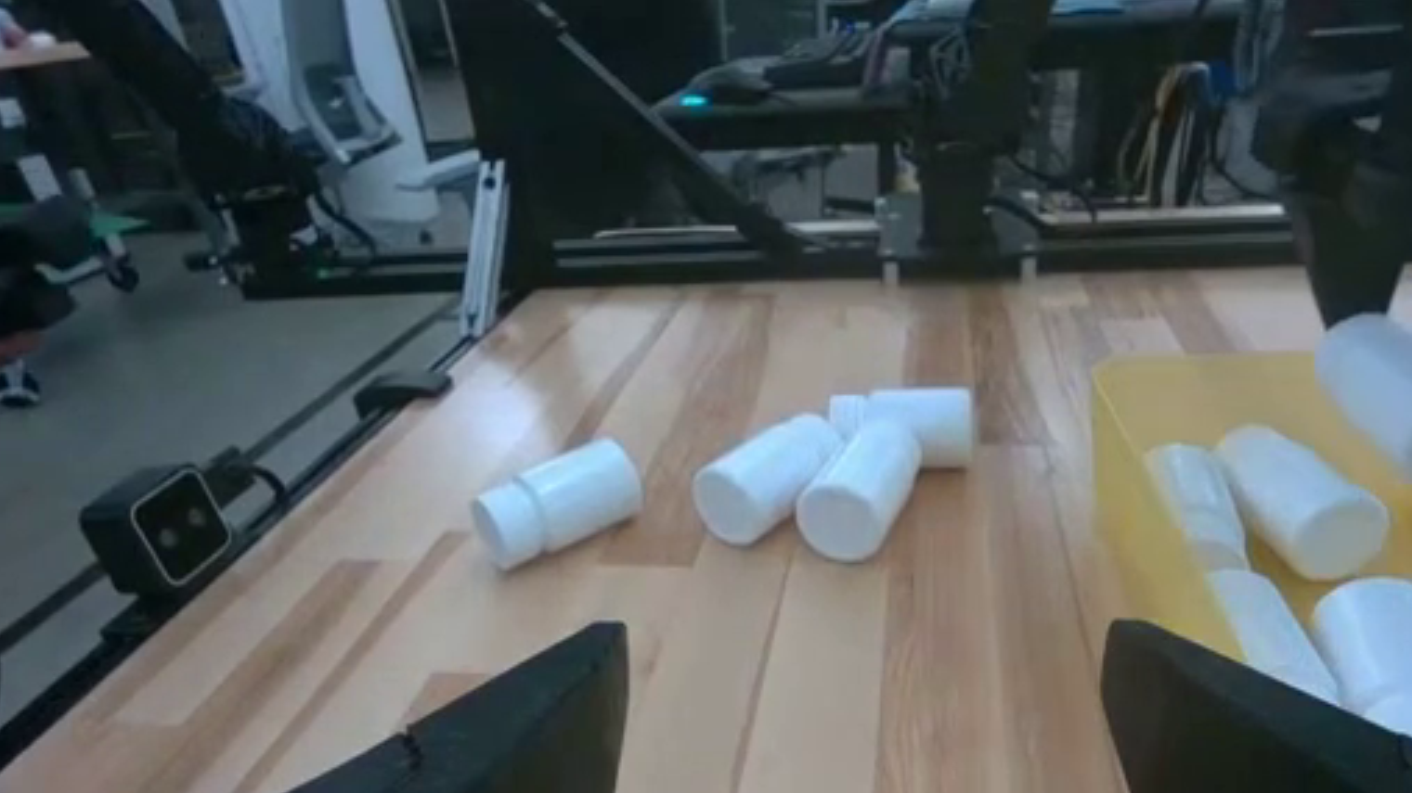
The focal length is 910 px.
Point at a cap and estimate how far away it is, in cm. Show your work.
Position in the image: (511, 521)
Opposite edges: (494, 488), (527, 561)
Span in pixels = √((527 - 494)² + (561 - 488)²) = 80 px
Real span ≈ 3.6 cm
Depth = focal length · real span / span in pixels = 910 · 3.6 / 80 = 41.0 cm
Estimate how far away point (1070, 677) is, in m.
0.328
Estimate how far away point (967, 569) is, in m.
0.389
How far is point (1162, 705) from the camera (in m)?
0.091
